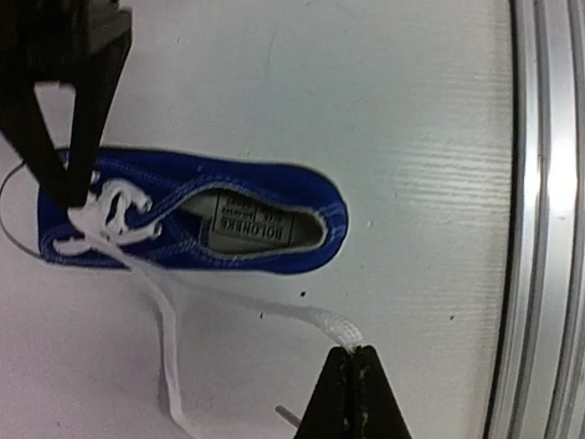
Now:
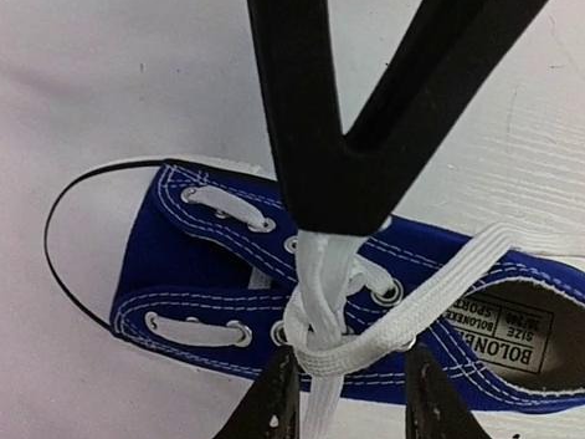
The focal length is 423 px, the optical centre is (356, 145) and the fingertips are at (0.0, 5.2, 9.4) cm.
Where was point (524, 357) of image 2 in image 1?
[277, 234]
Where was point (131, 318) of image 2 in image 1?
[48, 248]
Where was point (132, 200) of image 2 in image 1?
[35, 181]
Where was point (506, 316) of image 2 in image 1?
[260, 207]
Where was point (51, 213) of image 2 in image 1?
out of view
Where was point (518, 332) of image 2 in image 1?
[271, 217]
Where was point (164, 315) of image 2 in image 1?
[60, 241]
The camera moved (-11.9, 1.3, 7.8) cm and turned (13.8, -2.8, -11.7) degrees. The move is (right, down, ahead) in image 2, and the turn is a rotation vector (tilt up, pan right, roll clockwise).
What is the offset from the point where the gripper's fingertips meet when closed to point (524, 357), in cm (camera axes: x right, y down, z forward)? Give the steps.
Match in image 1: (277, 234)
Lens distortion: too large to triangulate
Depth ≈ 14.9 cm
Right of the camera ≈ 6.9 cm
Down from the camera ≈ 8.7 cm
From the fingertips = (right, down, depth) - fingertips = (6.9, 8.7, 14.9) - (0.0, 5.2, 9.4) = (6.9, 3.5, 5.5) cm
Would closing now pinch that exact spot? no
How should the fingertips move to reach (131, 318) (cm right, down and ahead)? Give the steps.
Match in image 1: (48, 248)
Lens distortion: too large to triangulate
Depth ≈ 13.0 cm
Right of the camera ≈ -8.2 cm
Down from the camera ≈ 6.3 cm
From the fingertips = (right, down, depth) - fingertips = (-8.2, 6.3, 13.0) - (0.0, 5.2, 9.4) = (-8.2, 1.1, 3.6) cm
Would closing now pinch that exact spot? no
